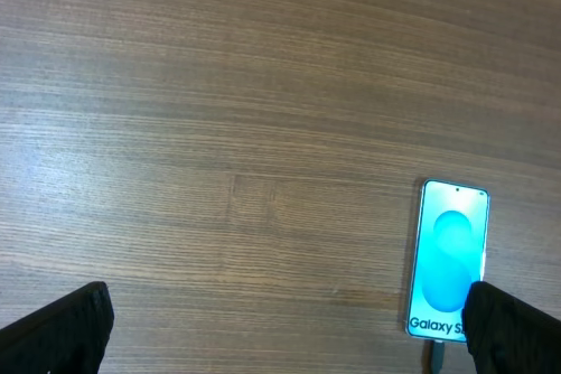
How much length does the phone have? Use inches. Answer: 5.7 inches
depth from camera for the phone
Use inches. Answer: 13.5 inches
